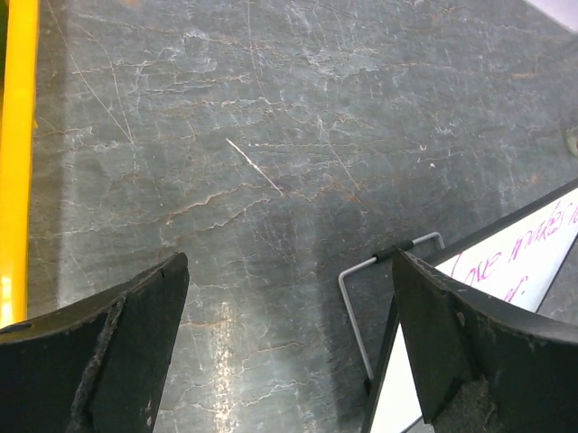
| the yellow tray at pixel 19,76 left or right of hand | Left |
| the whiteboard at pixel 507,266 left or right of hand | Right |
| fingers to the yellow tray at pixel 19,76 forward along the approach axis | 9.3 centimeters |
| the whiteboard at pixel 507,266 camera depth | 26.8 centimeters |
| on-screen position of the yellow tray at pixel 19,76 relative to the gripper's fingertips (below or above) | Above |
